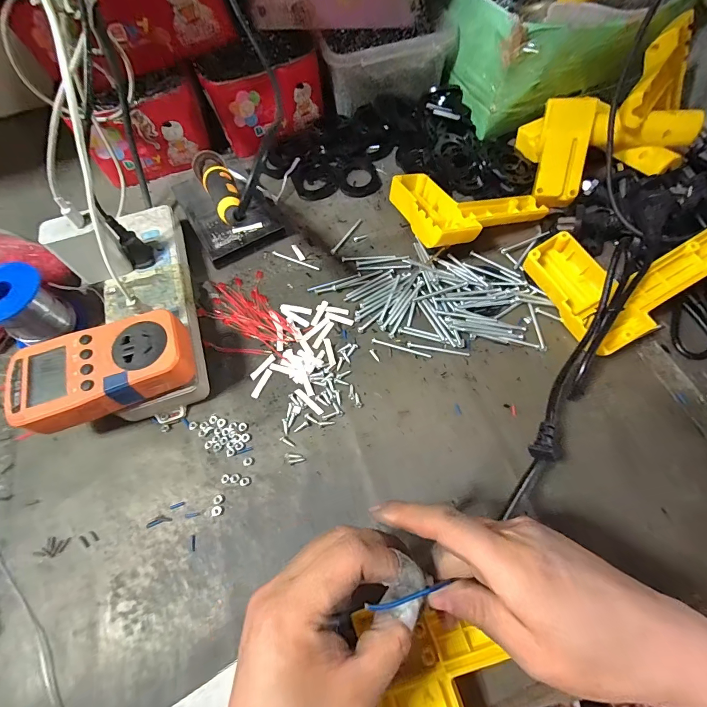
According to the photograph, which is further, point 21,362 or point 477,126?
point 477,126

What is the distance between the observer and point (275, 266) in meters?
0.392

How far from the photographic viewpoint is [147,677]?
242 mm

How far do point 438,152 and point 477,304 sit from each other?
207mm

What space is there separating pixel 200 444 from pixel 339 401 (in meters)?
0.125

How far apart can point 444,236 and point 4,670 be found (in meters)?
0.467

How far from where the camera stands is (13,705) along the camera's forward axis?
237 mm

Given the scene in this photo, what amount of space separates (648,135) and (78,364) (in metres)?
0.573

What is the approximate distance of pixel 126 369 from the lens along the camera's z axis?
0.271 metres

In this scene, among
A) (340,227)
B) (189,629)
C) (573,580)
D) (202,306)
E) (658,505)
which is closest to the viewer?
(573,580)

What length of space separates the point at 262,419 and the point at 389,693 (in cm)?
20.8

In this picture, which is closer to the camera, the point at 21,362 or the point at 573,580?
the point at 573,580

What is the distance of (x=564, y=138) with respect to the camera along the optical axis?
0.383 m

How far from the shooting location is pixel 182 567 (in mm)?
269

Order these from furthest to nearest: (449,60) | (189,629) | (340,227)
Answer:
(449,60) → (340,227) → (189,629)

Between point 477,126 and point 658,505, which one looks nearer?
point 658,505

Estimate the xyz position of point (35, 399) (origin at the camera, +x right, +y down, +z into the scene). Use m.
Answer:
(-0.232, 0.033, 0.264)

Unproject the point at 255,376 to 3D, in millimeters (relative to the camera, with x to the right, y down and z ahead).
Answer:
(-90, 22, 334)

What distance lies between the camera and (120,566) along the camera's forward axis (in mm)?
272

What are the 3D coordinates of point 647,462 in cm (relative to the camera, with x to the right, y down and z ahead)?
(23.9, 8.9, 29.3)

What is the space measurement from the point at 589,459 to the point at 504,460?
70 millimetres

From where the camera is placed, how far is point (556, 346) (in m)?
0.339

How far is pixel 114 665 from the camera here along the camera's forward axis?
0.807 feet
